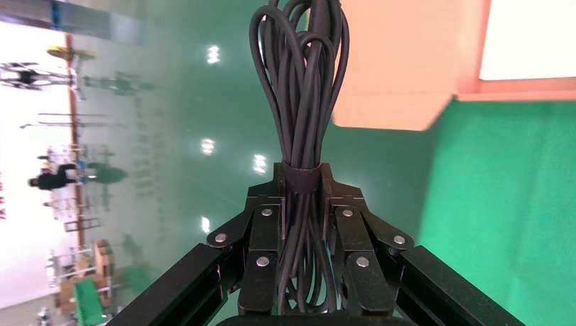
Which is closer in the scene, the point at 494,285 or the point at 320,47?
the point at 320,47

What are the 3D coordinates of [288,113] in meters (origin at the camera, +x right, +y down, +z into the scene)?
(0.000, -0.022, 0.139)

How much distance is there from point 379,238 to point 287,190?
54 millimetres

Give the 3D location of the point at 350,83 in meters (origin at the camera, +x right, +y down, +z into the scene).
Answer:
(0.097, -0.123, 0.482)

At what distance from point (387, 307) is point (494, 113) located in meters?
0.375

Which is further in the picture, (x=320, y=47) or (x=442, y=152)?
(x=442, y=152)

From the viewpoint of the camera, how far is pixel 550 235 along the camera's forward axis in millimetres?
338

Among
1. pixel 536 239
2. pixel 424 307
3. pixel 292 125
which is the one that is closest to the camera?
pixel 424 307

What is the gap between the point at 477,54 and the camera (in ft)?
1.223

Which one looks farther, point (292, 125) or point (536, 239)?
point (536, 239)

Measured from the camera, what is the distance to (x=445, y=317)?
0.087 metres

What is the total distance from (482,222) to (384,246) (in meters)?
0.353

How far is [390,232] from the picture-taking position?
113mm

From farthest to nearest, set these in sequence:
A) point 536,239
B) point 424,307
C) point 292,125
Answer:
1. point 536,239
2. point 292,125
3. point 424,307

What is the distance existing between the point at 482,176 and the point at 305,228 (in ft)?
1.075

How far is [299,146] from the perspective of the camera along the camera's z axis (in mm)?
140

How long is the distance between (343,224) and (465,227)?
36.0cm

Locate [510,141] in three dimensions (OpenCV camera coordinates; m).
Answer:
(0.258, -0.025, 0.358)

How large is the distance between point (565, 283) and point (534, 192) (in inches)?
3.97

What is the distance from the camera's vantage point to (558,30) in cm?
32.7

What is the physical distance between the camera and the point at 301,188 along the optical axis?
0.147 metres

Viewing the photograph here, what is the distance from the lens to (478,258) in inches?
15.51

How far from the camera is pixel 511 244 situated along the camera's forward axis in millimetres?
366
